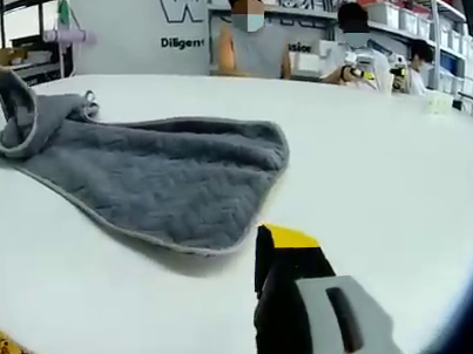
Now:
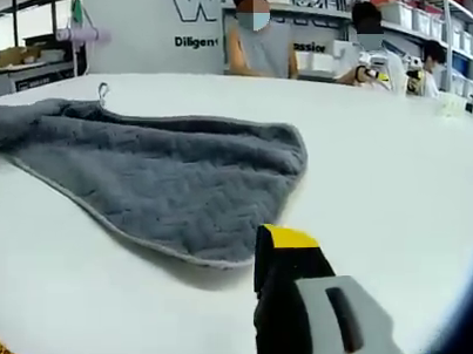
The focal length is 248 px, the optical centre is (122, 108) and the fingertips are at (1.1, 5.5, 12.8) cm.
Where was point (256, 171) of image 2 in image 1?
[239, 168]
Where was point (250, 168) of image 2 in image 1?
[233, 165]
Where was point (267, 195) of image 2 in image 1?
[249, 189]
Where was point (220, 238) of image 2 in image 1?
[203, 230]
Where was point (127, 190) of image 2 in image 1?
[116, 187]
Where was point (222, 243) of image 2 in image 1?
[205, 234]
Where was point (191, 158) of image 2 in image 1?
[177, 156]
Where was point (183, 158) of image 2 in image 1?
[169, 156]
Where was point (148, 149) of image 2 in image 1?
[136, 147]
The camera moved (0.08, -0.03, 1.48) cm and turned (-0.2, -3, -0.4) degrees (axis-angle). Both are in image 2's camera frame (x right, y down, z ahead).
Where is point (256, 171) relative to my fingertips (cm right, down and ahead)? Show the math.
In image 1: (239, 168)
Lens distortion: too large to triangulate
Depth by eye: about 25.8 cm
Right of the camera: about 16.0 cm
Down from the camera: about 7.6 cm
From the fingertips = (right, down, depth) - fingertips = (16.0, 7.6, 25.8) - (1.1, 5.5, 12.8) = (14.9, 2.1, 13.0) cm
Between the fingers? no
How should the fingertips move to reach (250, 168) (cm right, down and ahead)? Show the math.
In image 1: (233, 165)
Lens distortion: too large to triangulate
Depth by eye: about 26.9 cm
Right of the camera: about 15.8 cm
Down from the camera: about 7.4 cm
From the fingertips = (right, down, depth) - fingertips = (15.8, 7.4, 26.9) - (1.1, 5.5, 12.8) = (14.7, 1.9, 14.1) cm
Between the fingers? no
